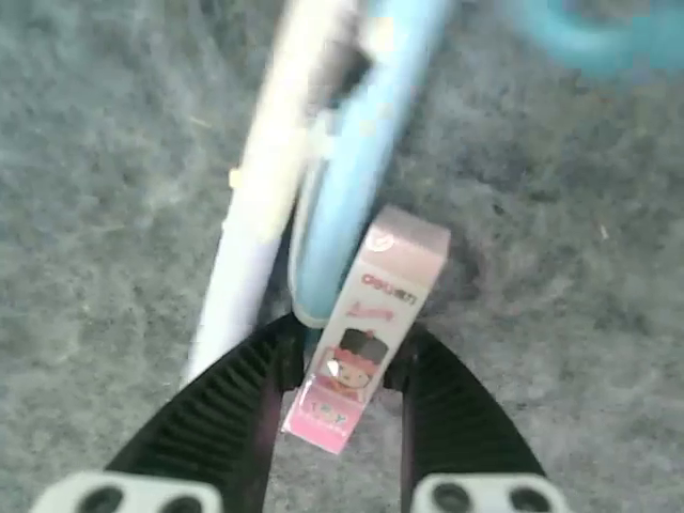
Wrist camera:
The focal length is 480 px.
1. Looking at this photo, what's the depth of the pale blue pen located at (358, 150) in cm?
Approximately 9.4 cm.
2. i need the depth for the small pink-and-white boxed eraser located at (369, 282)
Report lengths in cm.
Approximately 10.1 cm.
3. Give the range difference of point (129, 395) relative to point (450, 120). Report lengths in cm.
Approximately 3.3 cm.
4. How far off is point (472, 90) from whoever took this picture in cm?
Approximately 10.0 cm.
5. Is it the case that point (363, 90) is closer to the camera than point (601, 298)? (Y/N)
Y.
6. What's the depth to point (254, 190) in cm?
Approximately 10.5 cm.
